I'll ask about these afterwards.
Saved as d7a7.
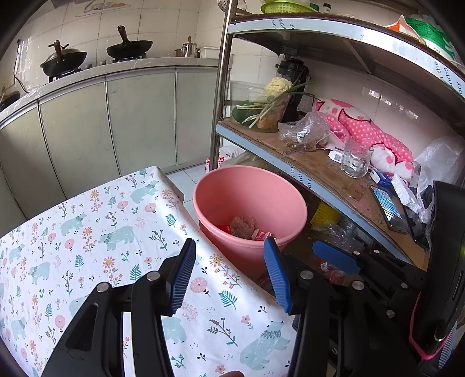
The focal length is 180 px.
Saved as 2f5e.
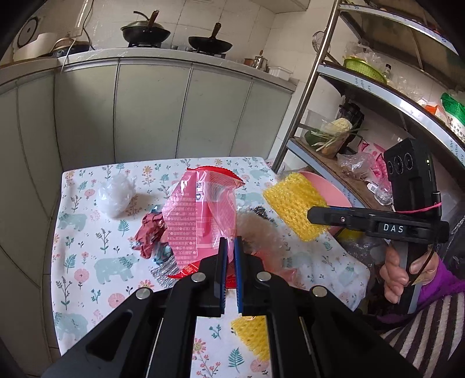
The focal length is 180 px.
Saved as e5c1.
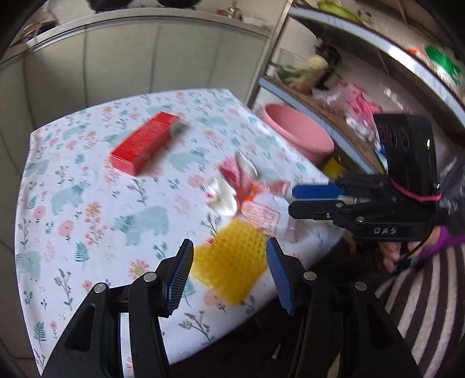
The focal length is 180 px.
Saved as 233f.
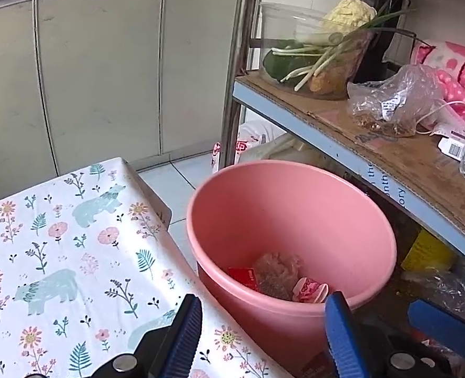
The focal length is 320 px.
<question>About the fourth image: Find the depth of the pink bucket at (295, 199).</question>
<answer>437 mm from the camera.</answer>
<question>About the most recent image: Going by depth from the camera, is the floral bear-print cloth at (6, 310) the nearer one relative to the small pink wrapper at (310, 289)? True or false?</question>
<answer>true</answer>
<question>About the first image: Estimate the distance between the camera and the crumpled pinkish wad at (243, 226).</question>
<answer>499 mm.</answer>
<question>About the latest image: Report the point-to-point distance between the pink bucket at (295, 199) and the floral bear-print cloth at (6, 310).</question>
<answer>Roughly 373 mm.</answer>
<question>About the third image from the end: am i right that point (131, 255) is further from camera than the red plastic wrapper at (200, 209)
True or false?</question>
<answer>true</answer>
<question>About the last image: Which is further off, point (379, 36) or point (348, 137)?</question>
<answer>It's point (379, 36).</answer>
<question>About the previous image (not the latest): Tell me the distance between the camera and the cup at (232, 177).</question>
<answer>Its depth is about 220 mm.</answer>
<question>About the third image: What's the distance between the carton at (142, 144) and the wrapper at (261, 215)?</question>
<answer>About 181 mm apart.</answer>
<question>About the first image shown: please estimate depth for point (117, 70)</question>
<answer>About 574 mm from the camera.</answer>
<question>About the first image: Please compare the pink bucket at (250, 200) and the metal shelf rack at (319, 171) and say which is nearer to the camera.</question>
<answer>The nearer one is the metal shelf rack.</answer>
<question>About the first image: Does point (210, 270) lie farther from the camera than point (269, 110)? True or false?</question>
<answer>false</answer>
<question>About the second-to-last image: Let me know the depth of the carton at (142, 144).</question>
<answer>Maybe 215 mm.</answer>
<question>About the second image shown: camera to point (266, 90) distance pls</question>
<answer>Roughly 1049 mm from the viewpoint.</answer>
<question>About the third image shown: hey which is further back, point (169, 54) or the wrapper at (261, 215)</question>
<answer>The farther one is point (169, 54).</answer>
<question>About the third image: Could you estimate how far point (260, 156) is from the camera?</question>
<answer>The camera is 308 mm from point (260, 156).</answer>
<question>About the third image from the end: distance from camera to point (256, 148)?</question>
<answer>Maybe 1384 mm.</answer>
